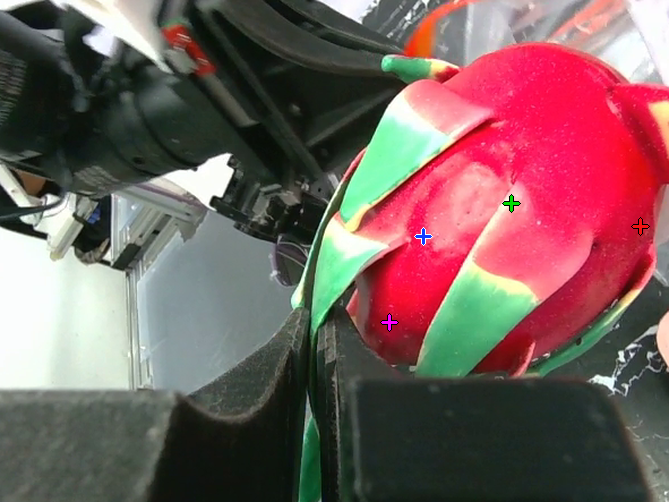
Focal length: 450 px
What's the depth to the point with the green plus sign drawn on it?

10.3 centimetres

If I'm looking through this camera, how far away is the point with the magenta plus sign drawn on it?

11.8 centimetres

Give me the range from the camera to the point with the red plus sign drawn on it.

10.3 centimetres

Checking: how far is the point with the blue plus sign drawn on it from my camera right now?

11.2 centimetres

